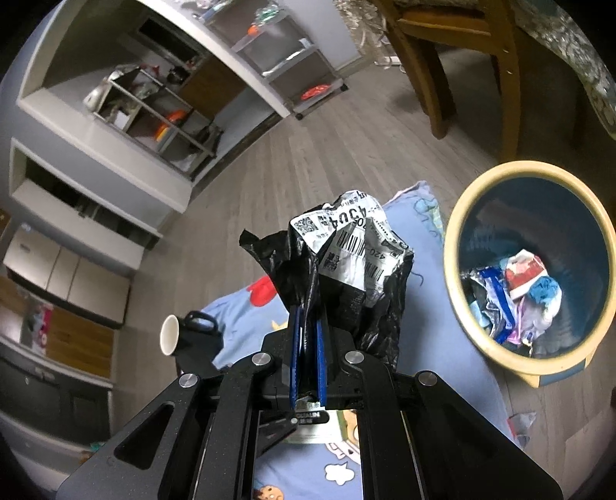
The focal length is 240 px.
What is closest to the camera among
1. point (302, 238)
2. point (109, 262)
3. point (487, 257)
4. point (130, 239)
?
point (302, 238)

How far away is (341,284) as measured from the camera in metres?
0.123

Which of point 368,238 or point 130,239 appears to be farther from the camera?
point 130,239

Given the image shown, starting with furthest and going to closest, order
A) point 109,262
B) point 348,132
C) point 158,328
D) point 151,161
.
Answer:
point 109,262 → point 151,161 → point 158,328 → point 348,132

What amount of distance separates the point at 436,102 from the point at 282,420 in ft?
2.555

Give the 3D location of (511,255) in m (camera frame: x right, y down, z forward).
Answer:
(0.414, 0.004, 0.352)

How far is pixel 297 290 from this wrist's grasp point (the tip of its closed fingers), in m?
0.018

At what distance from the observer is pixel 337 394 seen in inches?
2.46

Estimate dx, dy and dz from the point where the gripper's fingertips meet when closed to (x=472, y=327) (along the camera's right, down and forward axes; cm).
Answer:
(16.2, 3.7, 5.8)

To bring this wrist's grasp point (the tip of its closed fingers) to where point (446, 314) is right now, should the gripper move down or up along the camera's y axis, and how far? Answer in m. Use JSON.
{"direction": "down", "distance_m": 0.032}

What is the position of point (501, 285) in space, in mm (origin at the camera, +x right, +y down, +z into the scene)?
(344, 57, 319)

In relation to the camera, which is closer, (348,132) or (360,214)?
(360,214)

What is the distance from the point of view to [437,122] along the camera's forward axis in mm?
551

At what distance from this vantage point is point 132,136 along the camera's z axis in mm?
1456

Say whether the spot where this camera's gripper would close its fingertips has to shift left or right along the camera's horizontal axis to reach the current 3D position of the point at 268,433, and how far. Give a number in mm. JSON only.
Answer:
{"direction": "left", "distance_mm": 44}

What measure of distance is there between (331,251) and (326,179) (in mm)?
747

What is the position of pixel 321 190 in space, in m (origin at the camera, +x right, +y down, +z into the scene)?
(0.045, -0.221, 0.813)

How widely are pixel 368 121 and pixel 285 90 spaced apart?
629mm

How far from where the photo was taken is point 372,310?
0.125 m

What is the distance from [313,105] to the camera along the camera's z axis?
1.154 meters

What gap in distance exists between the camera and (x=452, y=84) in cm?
63.4

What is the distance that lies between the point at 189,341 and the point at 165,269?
4.670 feet

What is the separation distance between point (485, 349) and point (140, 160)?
2.211 metres

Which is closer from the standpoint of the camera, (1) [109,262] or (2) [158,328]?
(2) [158,328]

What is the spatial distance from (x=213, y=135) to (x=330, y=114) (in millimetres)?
1511

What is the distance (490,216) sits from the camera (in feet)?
0.874

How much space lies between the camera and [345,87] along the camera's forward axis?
103.1 centimetres
